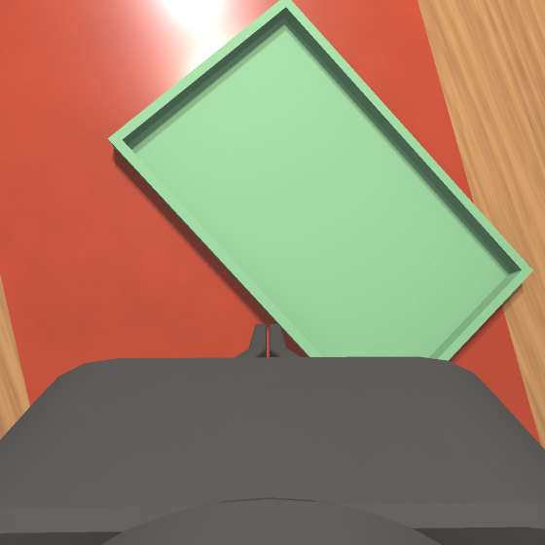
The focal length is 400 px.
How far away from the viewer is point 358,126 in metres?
0.243

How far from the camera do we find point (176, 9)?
23.7 centimetres

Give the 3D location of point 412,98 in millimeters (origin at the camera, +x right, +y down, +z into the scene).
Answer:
(88, -109, 252)

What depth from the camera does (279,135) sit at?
236 mm

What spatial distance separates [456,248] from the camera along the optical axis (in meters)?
0.245

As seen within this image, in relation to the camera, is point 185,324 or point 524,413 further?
point 524,413

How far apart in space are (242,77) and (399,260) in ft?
0.468

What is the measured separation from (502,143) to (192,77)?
19.7cm

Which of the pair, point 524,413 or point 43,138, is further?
point 524,413

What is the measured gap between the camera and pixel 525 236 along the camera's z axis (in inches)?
10.03

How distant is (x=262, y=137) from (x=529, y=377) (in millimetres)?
219

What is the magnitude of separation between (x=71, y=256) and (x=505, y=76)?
0.291m

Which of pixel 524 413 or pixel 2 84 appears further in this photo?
pixel 524 413

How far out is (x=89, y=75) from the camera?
0.749ft

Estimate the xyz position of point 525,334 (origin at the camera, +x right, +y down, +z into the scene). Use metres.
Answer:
(0.157, 0.039, 0.250)

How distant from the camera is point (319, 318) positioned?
0.759 feet

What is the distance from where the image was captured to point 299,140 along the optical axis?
0.779 ft
